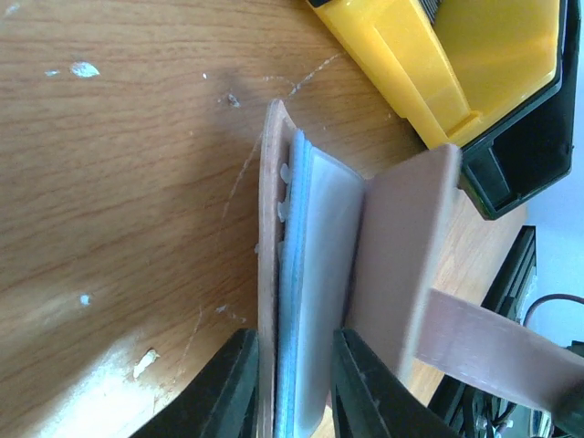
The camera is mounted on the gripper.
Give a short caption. Gripper over a folded item on a scuffed table
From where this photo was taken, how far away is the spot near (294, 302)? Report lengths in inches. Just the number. 4.0
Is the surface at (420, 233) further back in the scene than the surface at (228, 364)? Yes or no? Yes
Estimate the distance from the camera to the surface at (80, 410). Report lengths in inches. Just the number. 3.7
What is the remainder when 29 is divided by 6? The remainder is 5.
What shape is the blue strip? Long and narrow
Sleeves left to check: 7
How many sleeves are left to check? There are 7 sleeves left to check.
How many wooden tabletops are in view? One
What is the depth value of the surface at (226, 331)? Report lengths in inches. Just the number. 5.1
